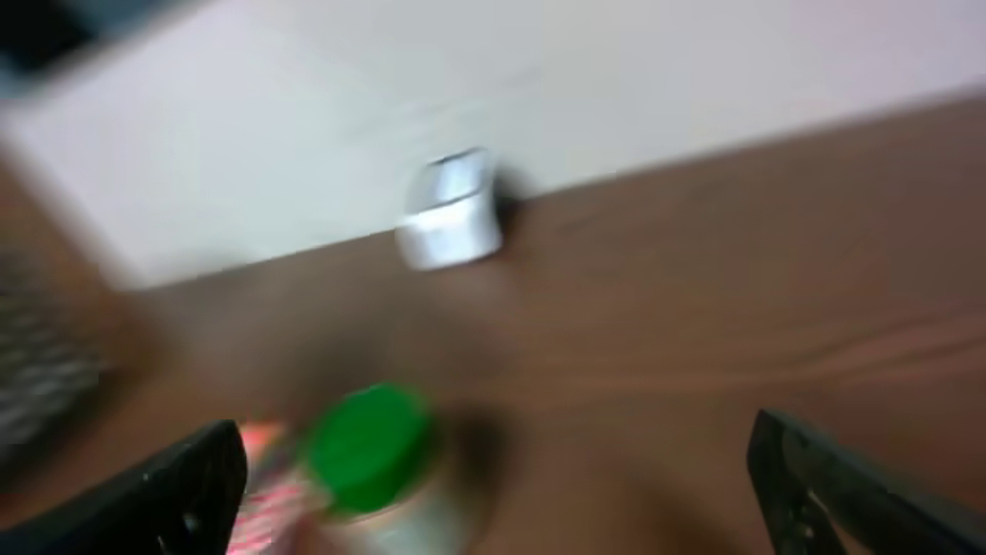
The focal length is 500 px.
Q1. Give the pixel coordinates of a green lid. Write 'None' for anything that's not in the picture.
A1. (367, 449)

